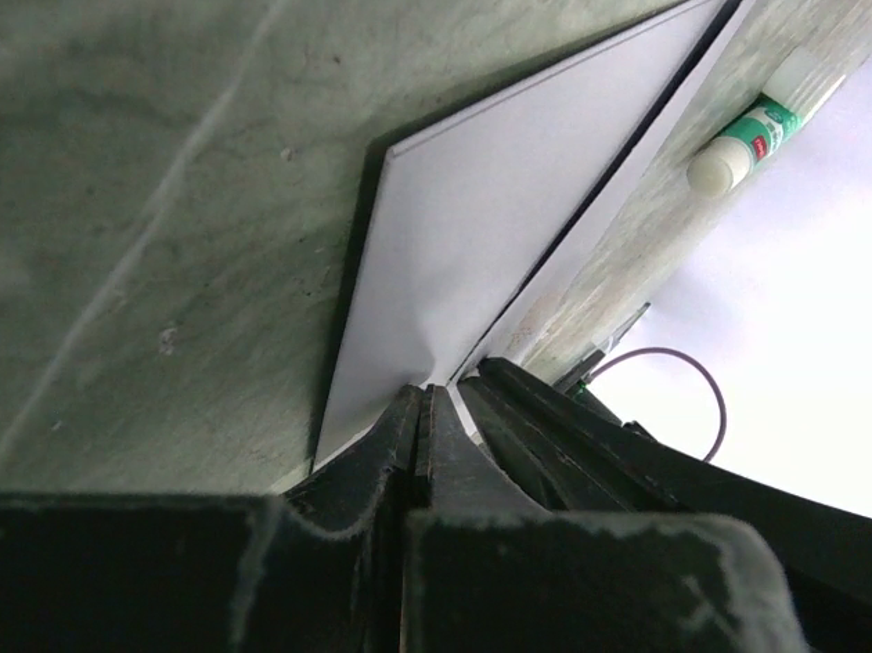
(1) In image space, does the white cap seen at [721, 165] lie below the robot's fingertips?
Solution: No
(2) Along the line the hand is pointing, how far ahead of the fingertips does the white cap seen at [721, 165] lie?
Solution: 10.1 centimeters
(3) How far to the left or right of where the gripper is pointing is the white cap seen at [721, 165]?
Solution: Right by 10.5 centimeters
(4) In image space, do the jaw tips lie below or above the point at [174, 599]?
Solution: Above
